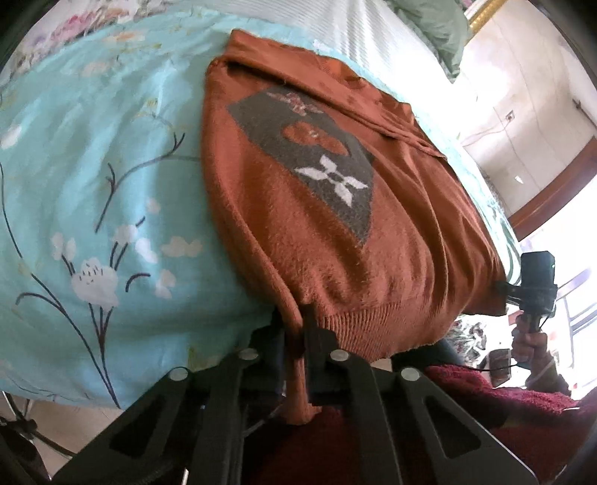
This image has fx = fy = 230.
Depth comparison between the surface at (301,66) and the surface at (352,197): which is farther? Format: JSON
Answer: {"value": "surface at (301,66)"}
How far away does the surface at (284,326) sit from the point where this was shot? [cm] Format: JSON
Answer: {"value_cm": 10.1}
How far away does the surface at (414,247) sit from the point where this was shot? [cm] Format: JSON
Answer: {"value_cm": 18.4}
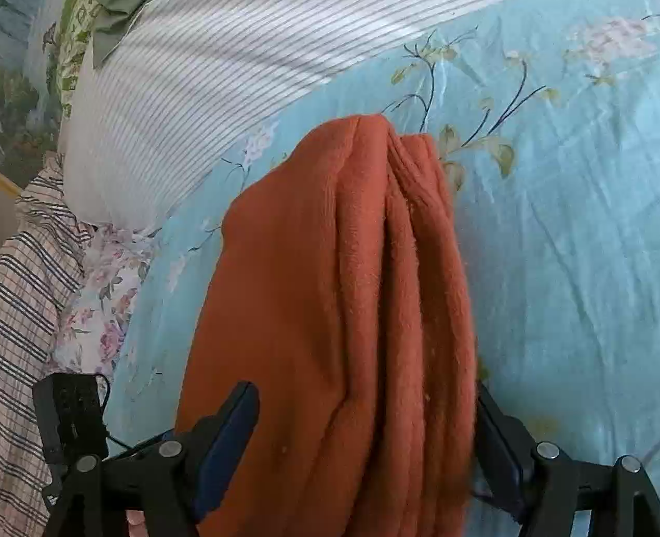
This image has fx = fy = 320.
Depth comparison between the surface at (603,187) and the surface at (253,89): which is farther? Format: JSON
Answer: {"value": "surface at (253,89)"}
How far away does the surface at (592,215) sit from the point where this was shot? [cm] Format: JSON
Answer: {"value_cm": 9.2}
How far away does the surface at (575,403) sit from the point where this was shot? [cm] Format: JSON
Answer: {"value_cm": 7.2}
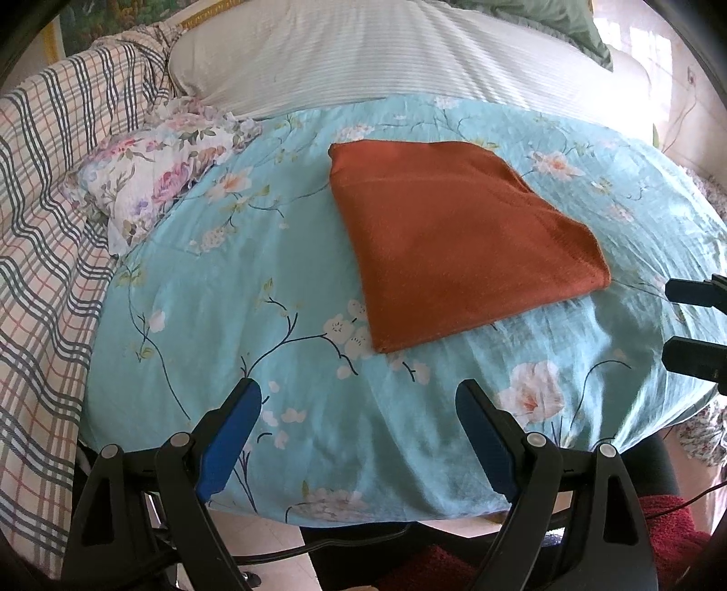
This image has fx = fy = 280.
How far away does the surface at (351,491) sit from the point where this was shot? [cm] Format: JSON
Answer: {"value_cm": 17.2}
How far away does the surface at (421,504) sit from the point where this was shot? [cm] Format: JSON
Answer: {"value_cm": 16.6}
